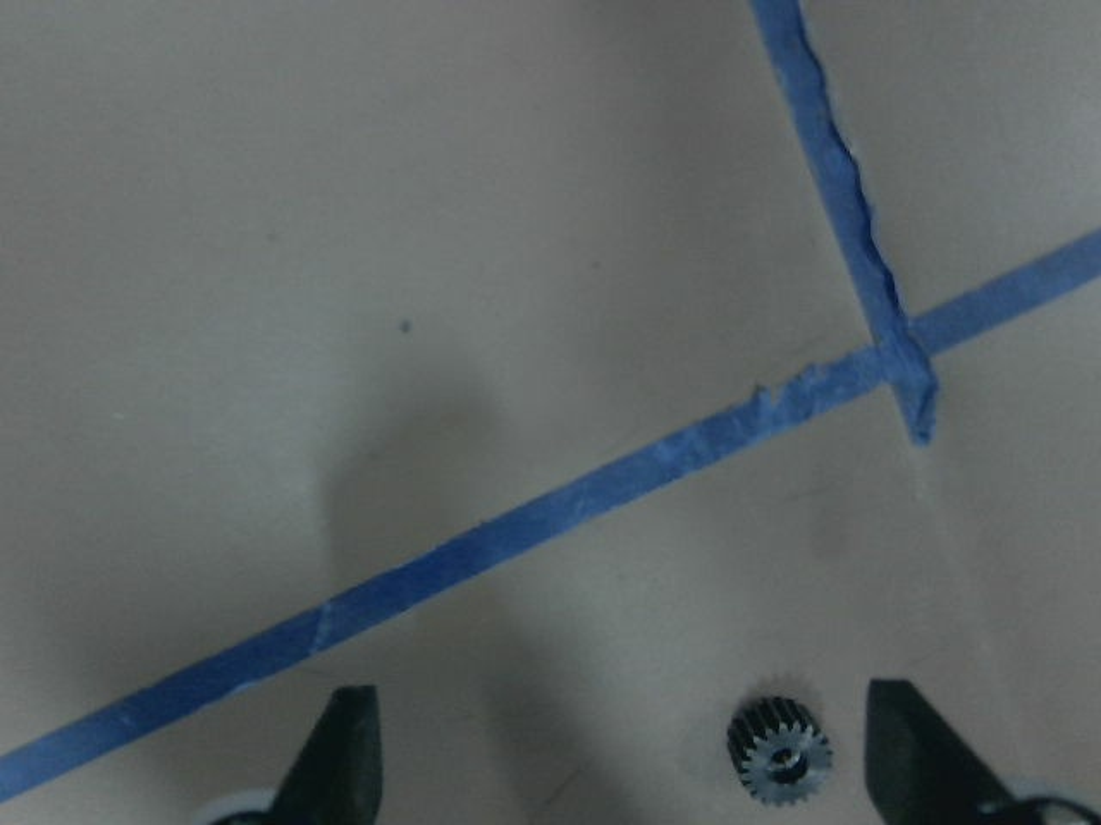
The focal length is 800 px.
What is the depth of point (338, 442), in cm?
16.8
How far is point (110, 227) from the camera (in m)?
0.156
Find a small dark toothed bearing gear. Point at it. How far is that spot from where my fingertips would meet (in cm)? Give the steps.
Where the fingertips would meet: at (617, 701), depth ≈ 16.0 cm
Small dark toothed bearing gear: at (781, 755), depth ≈ 18.3 cm
Ahead = object depth - fingertip depth = 18.3 - 16.0 = 2.3 cm
Right of the fingertips ≈ 4.0 cm
Down from the fingertips ≈ 2.1 cm
Total distance = √(ahead² + right² + down²) = √(2.3² + 4.0² + 2.1²) = 5.1 cm
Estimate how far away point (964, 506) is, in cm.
18.1
